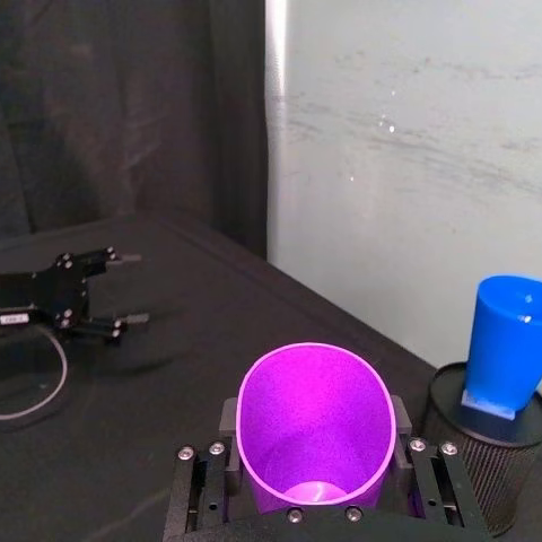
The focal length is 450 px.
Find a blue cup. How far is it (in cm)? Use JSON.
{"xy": [500, 350], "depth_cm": 28.5}
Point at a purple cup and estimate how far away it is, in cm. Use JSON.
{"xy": [315, 414], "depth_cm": 17.0}
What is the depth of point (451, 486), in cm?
12.6
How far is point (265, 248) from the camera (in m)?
1.156
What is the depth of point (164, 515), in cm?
33.4
